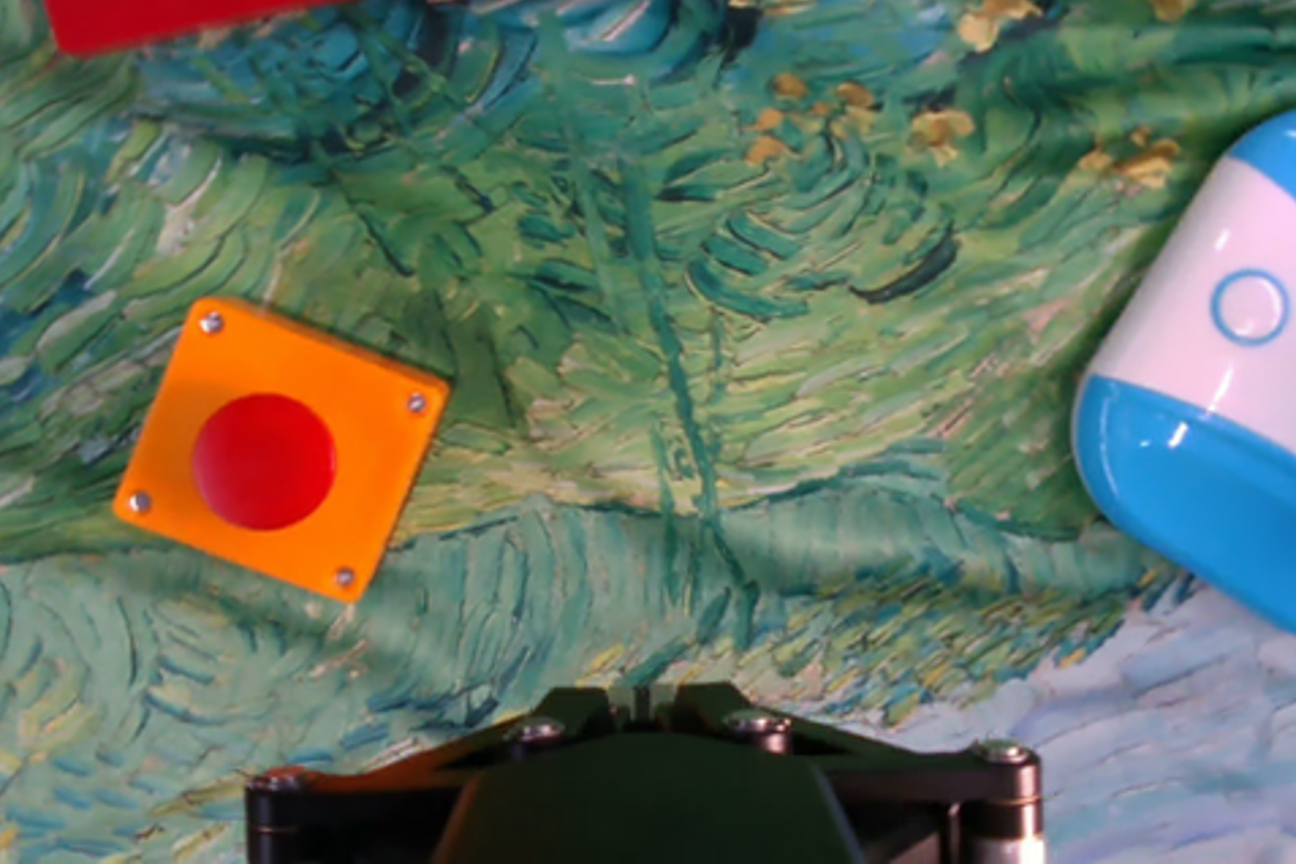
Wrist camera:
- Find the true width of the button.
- 2.5 cm
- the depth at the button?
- 42.5 cm
